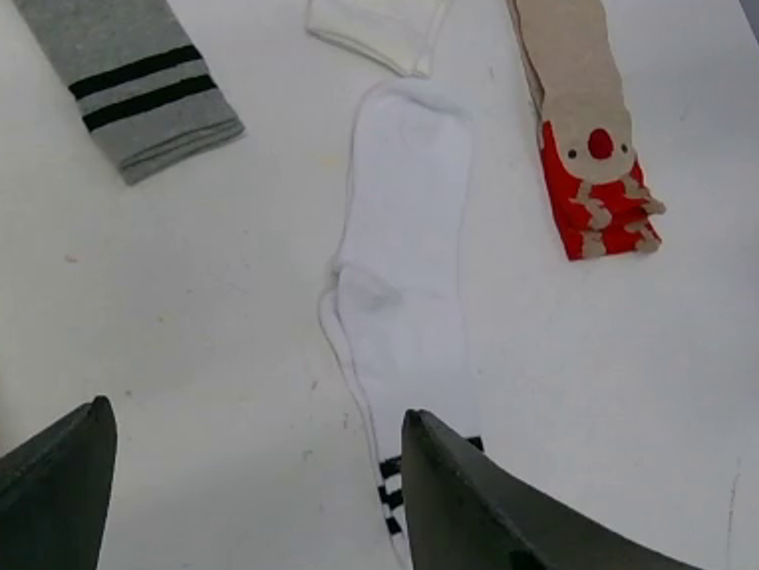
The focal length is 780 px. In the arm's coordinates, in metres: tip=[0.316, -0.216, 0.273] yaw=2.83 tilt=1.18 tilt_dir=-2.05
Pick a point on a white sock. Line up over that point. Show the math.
White sock: at (394, 326)
Going straight down, the gripper lands at: (76, 490)
Offset right in the picture ≈ 0.176 m
Offset up in the picture ≈ 0.102 m
Picture right, in the arm's axes = (cos(yaw), sin(yaw)) = (cos(2.83), sin(2.83)) = (-0.952, 0.307)
Picture up, in the arm's axes = (-sin(yaw), cos(yaw)) = (-0.307, -0.952)
Move = offset right × picture right + offset up × picture up = 0.176 × (-0.952, 0.307) + 0.102 × (-0.307, -0.952) = (-0.199, -0.043) m
Target = tip + move = (0.316, -0.216) + (-0.199, -0.043) = (0.117, -0.259) m
Distance to move = √((-0.199)² + (-0.043)²) = 0.204 m
Lined up before the move (within 0.02 m)? 0.204 ≥ 0.02, so no
